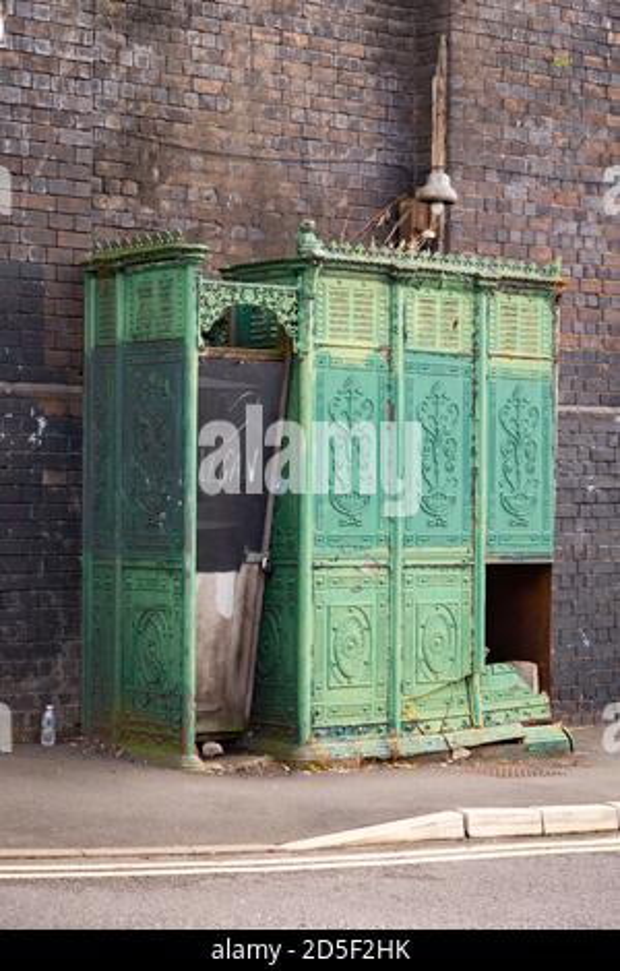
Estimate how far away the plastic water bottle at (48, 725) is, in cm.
1340.6
